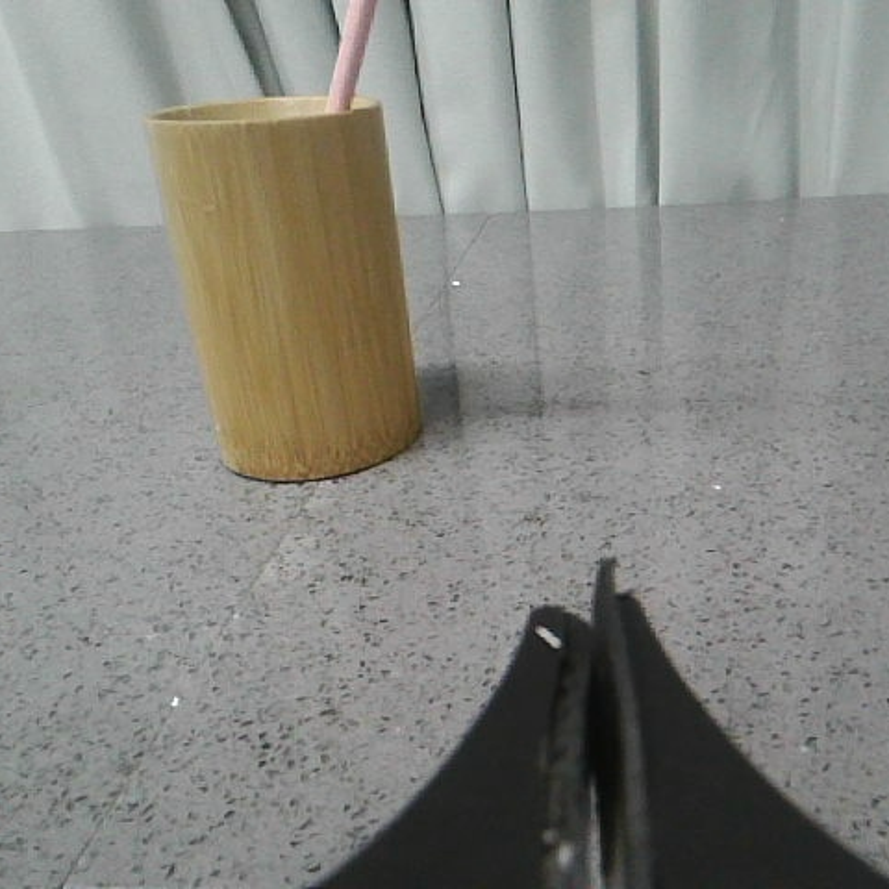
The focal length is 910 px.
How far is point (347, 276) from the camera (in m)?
0.322
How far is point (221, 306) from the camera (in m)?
0.318
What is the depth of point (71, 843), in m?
0.200
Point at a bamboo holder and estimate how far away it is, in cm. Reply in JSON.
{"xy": [276, 202], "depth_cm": 30.2}
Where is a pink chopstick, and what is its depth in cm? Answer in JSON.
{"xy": [343, 84], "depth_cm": 30.5}
